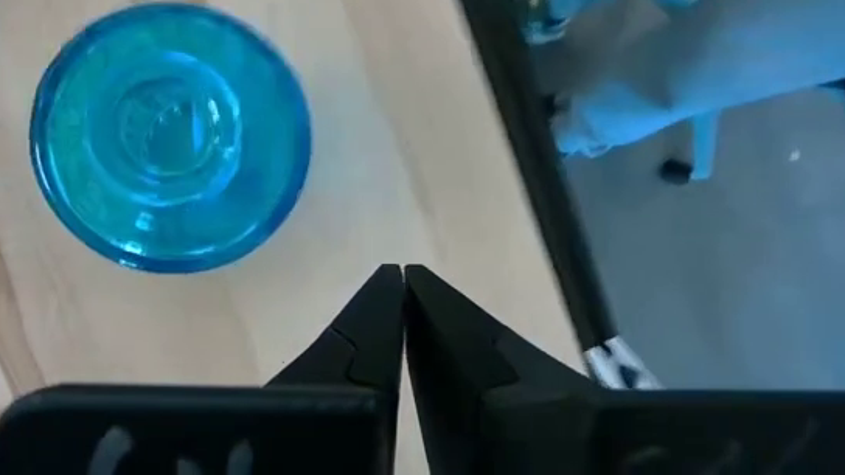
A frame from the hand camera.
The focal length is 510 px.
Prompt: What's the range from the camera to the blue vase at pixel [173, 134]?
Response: About 127 mm from the camera.

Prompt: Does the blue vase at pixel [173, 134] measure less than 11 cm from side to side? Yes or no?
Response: Yes.

